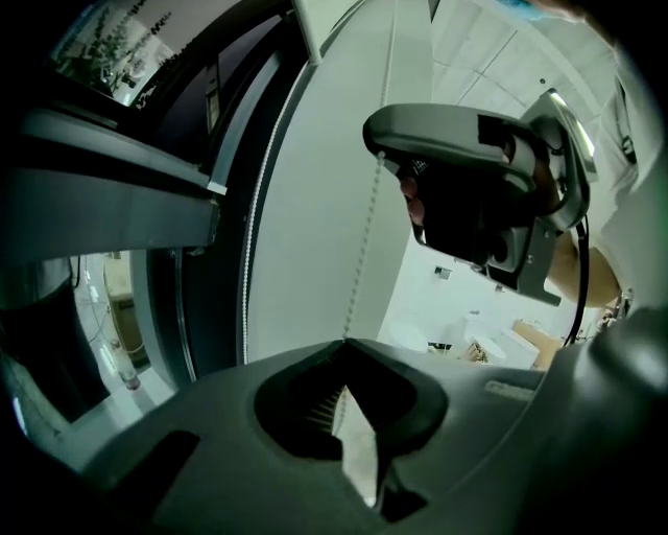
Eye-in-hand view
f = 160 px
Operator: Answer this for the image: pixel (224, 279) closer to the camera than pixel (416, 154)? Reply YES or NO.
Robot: NO
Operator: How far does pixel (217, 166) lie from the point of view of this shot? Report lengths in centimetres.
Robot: 14.9 cm
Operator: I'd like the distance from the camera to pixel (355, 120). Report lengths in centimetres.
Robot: 19.7 cm
